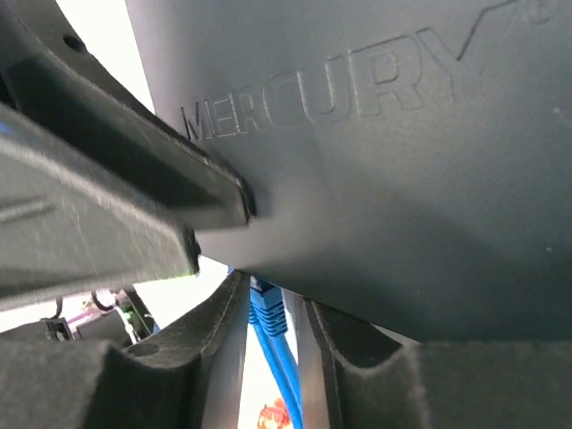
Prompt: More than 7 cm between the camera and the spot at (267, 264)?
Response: yes

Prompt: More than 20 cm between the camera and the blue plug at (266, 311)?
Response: no

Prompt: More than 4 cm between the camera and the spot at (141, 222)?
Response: yes

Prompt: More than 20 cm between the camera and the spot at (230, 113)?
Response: no

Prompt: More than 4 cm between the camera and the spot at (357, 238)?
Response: yes

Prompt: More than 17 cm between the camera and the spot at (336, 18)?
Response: no

